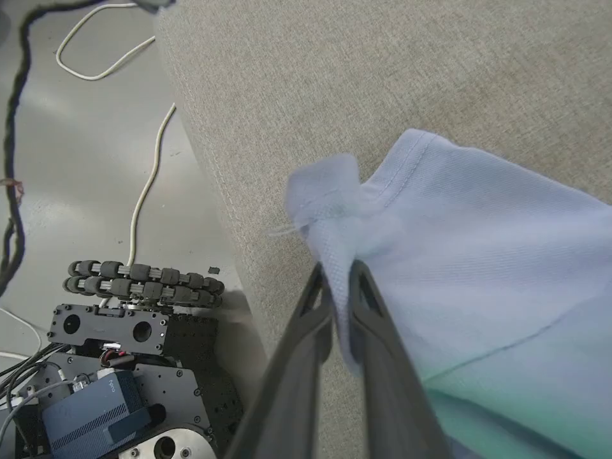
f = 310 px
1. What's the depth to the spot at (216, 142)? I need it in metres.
0.217
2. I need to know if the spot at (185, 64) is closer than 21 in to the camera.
Yes
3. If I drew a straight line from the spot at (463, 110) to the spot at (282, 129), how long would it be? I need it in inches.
4.2
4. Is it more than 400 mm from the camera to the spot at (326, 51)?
No
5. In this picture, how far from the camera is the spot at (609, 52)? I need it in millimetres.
139
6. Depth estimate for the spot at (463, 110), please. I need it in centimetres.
15.4
